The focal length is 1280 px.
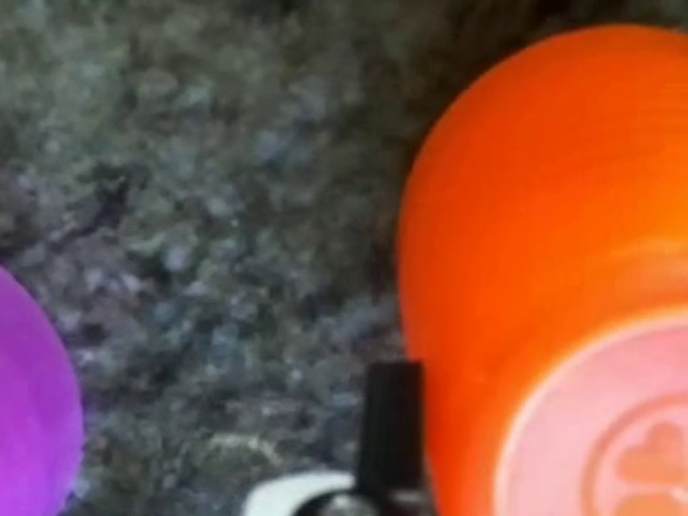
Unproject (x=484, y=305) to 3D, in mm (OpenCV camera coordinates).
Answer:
(17, 6, 155)

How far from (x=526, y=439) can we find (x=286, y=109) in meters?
0.09

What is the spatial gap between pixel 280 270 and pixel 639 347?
3.83 inches

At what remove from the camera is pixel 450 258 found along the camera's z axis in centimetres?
17.5

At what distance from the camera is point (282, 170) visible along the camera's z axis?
0.724 ft

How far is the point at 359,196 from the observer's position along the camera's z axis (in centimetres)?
22.1

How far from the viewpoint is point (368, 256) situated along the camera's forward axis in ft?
0.73

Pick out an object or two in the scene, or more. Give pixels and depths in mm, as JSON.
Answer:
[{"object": "orange cup", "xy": [589, 175], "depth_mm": 161}]

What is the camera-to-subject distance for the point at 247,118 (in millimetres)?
219

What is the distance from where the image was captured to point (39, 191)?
226 mm

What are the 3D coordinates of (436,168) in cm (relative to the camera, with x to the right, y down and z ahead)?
(1.4, -1.4, 19.8)

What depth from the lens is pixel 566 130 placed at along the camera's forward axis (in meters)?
0.17

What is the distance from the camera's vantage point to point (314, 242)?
0.22m

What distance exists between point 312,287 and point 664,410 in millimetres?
95
